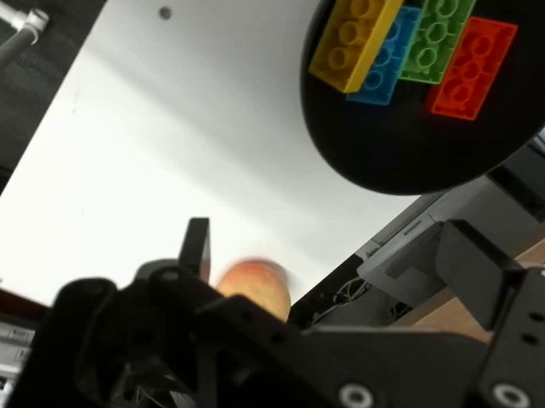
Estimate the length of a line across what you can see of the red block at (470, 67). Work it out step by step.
Actual size: about 3.0 cm
Edge pixels: (452, 58), (494, 79)
Size in the image = sqrt((494 - 452)^2 + (79 - 58)^2) = 47 px
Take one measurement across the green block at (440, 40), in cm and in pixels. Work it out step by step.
Actual size: about 2.8 cm
Edge pixels: (414, 31), (456, 46)
Size in the image = sqrt((456 - 414)^2 + (46 - 31)^2) = 45 px
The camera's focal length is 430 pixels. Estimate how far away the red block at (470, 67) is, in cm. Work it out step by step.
Depth = focal length * actual size / size in the image = 430 * 3.0 / 47 = 27.4 cm
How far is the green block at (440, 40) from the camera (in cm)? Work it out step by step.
Depth = focal length * actual size / size in the image = 430 * 2.8 / 45 = 26.8 cm
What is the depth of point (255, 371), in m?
0.081
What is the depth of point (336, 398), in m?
0.067
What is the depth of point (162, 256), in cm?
40.4
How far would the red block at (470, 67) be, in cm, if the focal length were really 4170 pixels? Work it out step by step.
Depth = focal length * actual size / size in the image = 4170 * 3.0 / 47 = 266.2 cm
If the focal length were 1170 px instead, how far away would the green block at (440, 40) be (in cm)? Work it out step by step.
Depth = focal length * actual size / size in the image = 1170 * 2.8 / 45 = 72.8 cm
